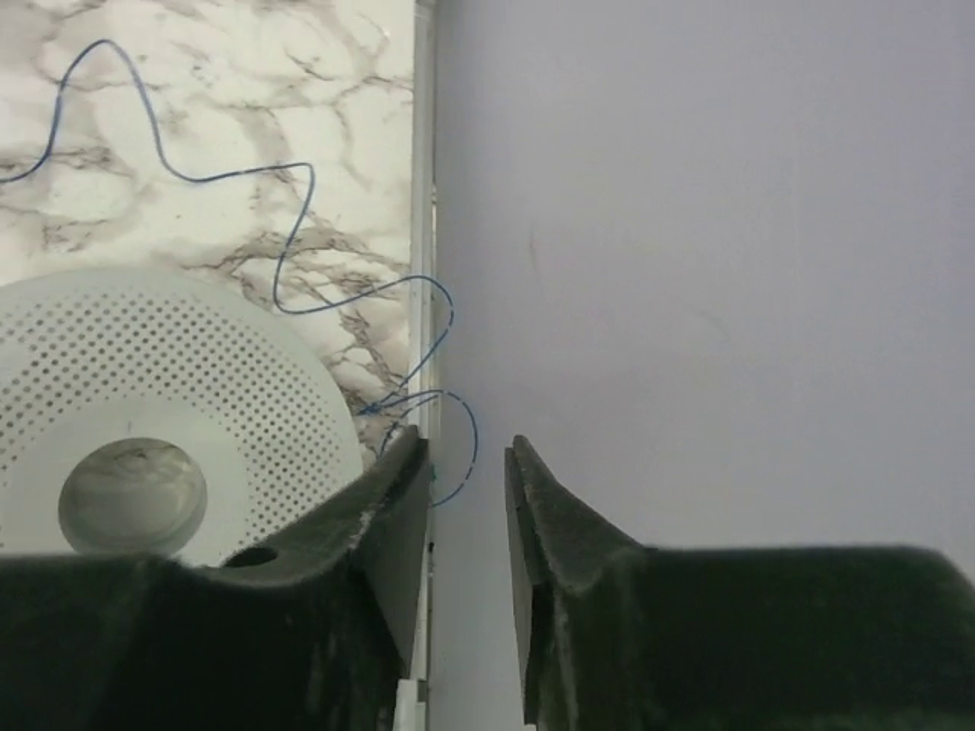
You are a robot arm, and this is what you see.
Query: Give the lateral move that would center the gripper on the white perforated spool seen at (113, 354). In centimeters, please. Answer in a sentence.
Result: The left-right offset of the white perforated spool seen at (113, 354) with respect to the end effector is 15.3 cm to the left.
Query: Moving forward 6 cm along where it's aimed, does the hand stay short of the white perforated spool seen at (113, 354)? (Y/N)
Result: Y
